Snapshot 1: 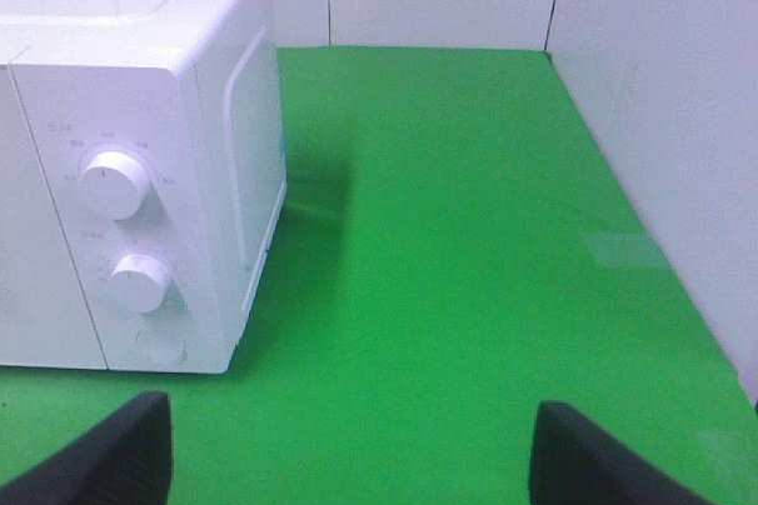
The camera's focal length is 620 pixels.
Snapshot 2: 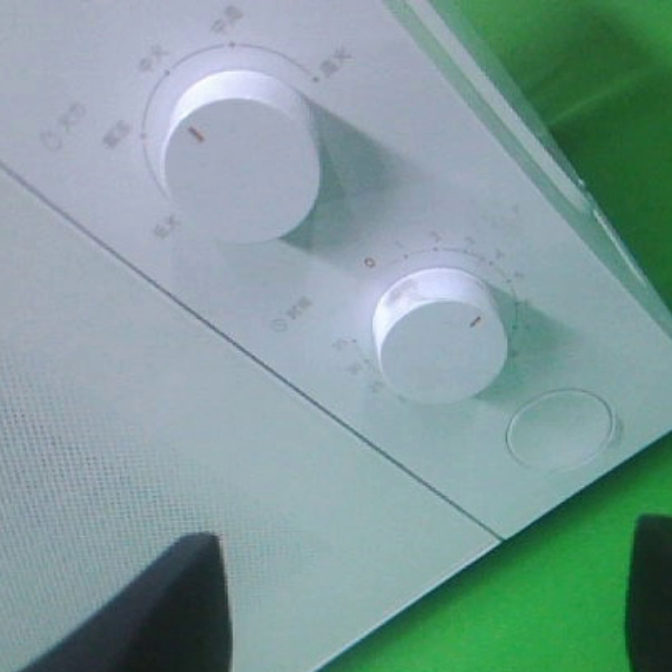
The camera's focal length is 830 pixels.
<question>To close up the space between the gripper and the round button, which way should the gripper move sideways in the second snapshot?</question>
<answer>right</answer>
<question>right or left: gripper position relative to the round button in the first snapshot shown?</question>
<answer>right</answer>
